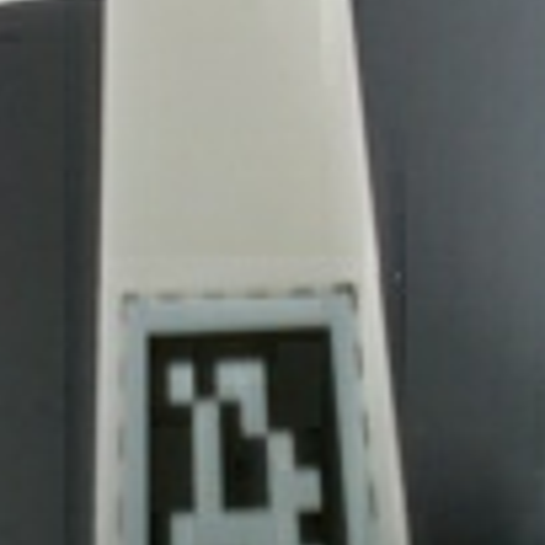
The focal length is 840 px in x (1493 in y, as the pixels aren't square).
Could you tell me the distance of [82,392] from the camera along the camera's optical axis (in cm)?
31.3

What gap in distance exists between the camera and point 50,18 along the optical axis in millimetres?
250

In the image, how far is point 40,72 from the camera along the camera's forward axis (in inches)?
10.09

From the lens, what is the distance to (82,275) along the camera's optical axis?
29.0 centimetres

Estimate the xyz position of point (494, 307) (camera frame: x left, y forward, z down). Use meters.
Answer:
(-0.081, 0.318, 0.008)

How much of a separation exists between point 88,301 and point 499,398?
16.1 centimetres

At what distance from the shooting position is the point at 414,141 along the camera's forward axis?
0.284m

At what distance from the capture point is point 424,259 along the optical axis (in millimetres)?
304

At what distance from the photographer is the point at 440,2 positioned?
263 millimetres

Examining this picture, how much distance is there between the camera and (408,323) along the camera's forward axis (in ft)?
1.038

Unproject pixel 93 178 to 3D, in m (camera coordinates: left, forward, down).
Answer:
(0.059, 0.274, -0.017)

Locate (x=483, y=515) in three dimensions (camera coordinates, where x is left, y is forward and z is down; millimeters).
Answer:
(-90, 367, 59)

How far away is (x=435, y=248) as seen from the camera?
0.993 ft

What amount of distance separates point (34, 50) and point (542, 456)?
22.4 cm
